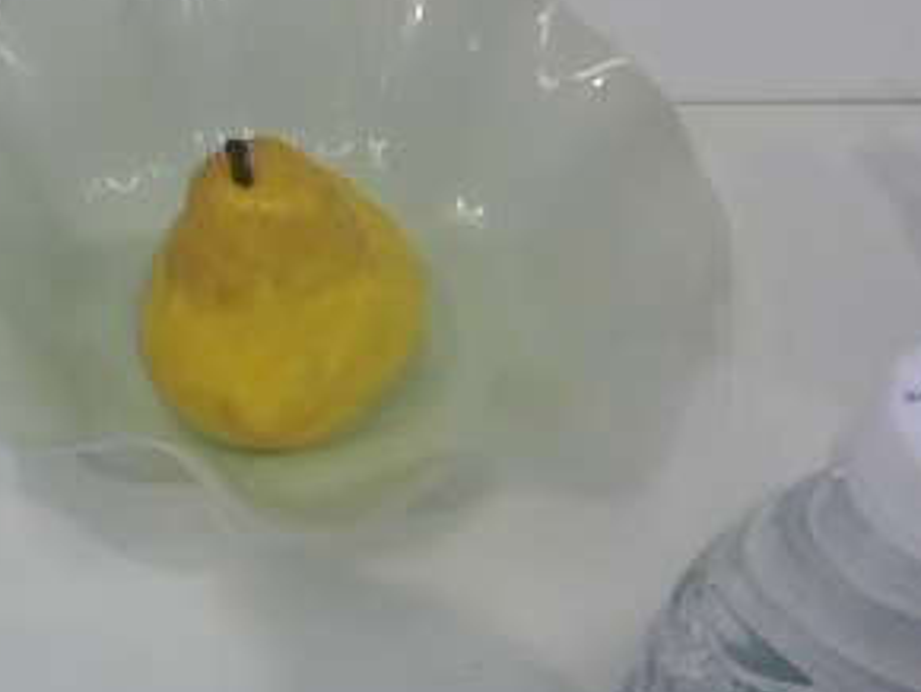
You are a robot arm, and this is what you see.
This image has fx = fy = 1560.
### Width of the yellow pear at 290,290 please. (Unit: mm) Use a full sentence.
The width of the yellow pear at 290,290 is 68 millimetres.

### Between the bottle at 820,680 and the yellow pear at 290,290, which is further from where the shot was taken? Use a full sentence.
Of the yellow pear at 290,290 and the bottle at 820,680, the more remote from the camera is the yellow pear.

### What is the distance between the yellow pear at 290,290 and the bottle at 820,680, measured point to point? (Unit: mm) Use a full sentence.
In the real scene, the yellow pear at 290,290 and the bottle at 820,680 are separated by 172 millimetres, point to point.

